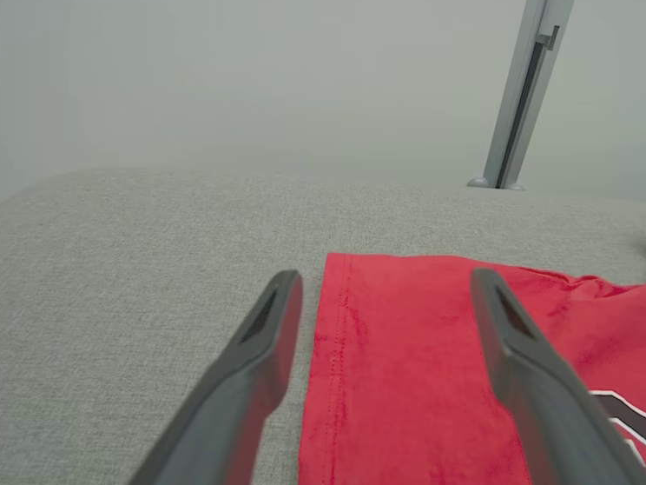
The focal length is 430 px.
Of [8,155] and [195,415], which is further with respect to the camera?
[8,155]

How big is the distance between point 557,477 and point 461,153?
74.4cm

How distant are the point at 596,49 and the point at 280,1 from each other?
0.489m

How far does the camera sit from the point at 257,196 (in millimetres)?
414

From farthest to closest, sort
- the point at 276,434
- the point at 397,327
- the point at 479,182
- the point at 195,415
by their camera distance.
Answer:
1. the point at 479,182
2. the point at 397,327
3. the point at 276,434
4. the point at 195,415

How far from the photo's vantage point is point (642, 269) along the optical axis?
12.05 inches

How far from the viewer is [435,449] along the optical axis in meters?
0.191

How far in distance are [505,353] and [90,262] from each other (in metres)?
0.319

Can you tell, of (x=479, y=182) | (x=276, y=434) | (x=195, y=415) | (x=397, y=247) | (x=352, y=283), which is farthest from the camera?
(x=479, y=182)

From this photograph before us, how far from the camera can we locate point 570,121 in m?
0.663

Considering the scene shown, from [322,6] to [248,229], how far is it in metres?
0.449

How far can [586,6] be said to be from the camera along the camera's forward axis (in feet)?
1.864

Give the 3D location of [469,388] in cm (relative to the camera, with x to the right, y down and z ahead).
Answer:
(7.8, 7.9, 21.7)

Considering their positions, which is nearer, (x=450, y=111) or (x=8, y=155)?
(x=450, y=111)

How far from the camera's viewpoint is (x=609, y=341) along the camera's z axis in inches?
9.23

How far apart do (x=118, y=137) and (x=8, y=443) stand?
68.9 centimetres

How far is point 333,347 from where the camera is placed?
24.2cm

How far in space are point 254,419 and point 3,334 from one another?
0.859 feet

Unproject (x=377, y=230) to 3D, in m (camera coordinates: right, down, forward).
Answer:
(0.047, -0.010, 0.357)

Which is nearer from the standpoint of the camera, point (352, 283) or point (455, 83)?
point (352, 283)

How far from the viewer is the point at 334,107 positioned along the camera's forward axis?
725 mm

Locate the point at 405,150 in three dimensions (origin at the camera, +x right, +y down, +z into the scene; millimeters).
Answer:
(149, -165, 750)

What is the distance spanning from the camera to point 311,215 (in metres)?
0.380
